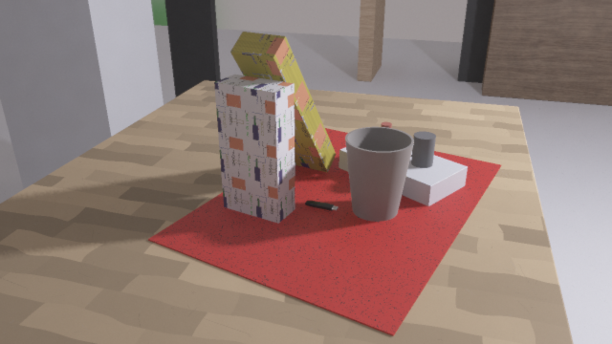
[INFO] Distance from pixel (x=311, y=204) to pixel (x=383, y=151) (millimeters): 121
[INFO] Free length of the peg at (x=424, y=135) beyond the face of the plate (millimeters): 45
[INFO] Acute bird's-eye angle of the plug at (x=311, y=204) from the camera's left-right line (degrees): 22
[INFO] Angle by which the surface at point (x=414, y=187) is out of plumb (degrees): 0
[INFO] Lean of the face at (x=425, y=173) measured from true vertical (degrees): 90
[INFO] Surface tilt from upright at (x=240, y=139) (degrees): 0
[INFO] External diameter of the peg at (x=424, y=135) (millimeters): 31
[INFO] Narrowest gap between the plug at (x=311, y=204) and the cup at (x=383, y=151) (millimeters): 18
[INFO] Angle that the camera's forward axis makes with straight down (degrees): 64
